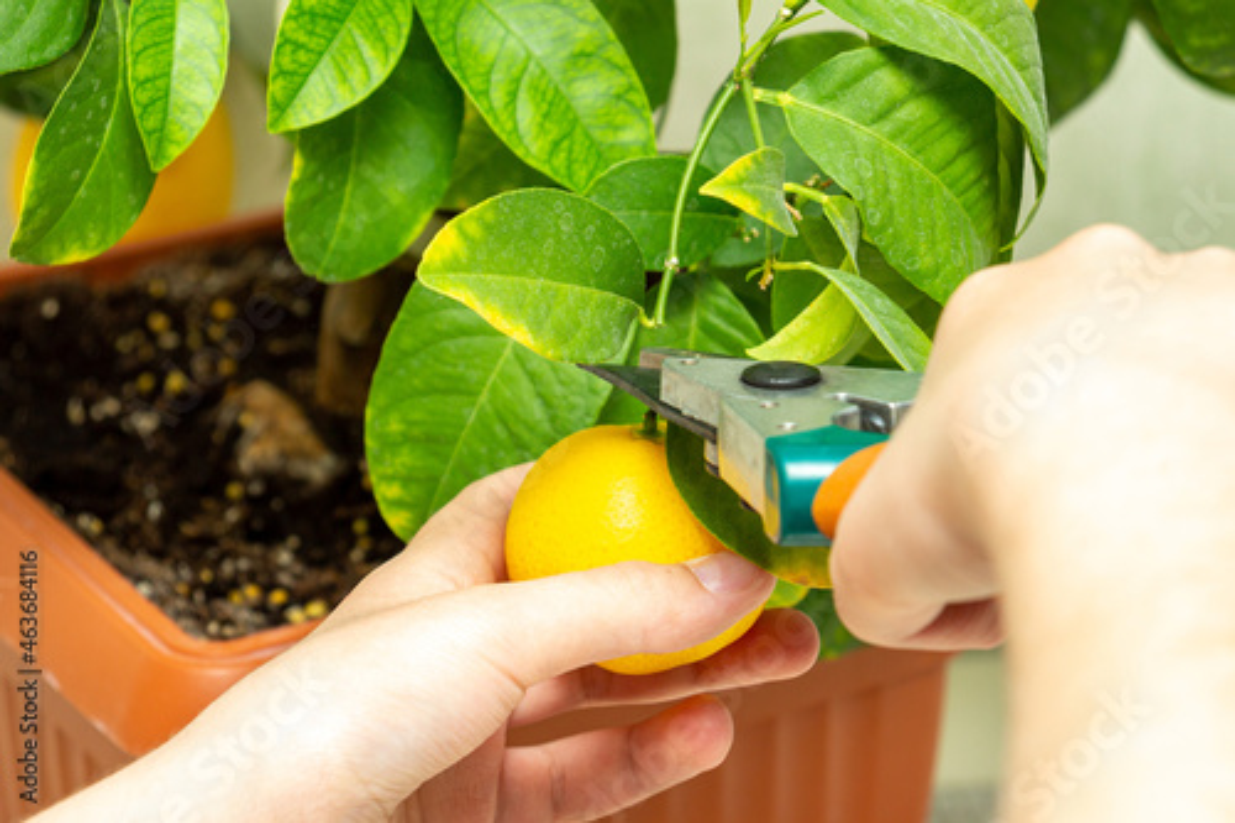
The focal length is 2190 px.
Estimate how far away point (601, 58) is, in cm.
64.9
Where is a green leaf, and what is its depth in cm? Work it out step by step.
Position in the image: (374, 171)
Edge pixels: (309, 273), (440, 63)
Apparent size = √((440 − 309)² + (273 − 63)²) = 248 px
True size ≈ 7.8 cm
Depth = focal length × true size / apparent size = 2190 × 7.8 / 248 = 68.9 cm
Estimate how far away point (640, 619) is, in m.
0.573
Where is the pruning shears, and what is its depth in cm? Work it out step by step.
Position in the image: (776, 428)
Edge pixels: (584, 367), (873, 458)
Apparent size = √((873 − 584)² + (458 − 367)²) = 303 px
True size ≈ 7.5 cm
Depth = focal length × true size / apparent size = 2190 × 7.5 / 303 = 54.2 cm
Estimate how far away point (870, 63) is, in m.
0.628
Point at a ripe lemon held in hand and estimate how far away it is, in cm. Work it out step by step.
Position in the image: (608, 522)
Edge pixels: (547, 453), (722, 646)
Apparent size = √((722 − 547)² + (646 − 453)²) = 261 px
True size ≈ 7.0 cm
Depth = focal length × true size / apparent size = 2190 × 7.0 / 261 = 58.7 cm
